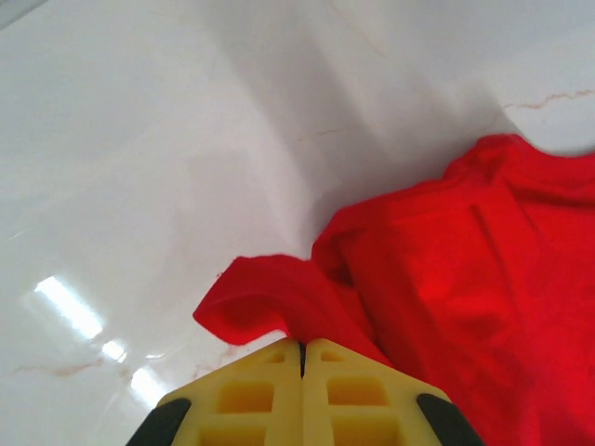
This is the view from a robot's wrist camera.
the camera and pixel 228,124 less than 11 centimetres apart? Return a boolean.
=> False
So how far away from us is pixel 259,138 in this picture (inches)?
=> Depth: 7.9 inches.
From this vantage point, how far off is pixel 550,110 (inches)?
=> Around 9.3 inches.
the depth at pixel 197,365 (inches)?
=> Pixel 197,365 sits about 8.3 inches away.
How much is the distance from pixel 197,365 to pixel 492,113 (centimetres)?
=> Roughly 23.5 centimetres.
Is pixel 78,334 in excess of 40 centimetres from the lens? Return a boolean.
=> False
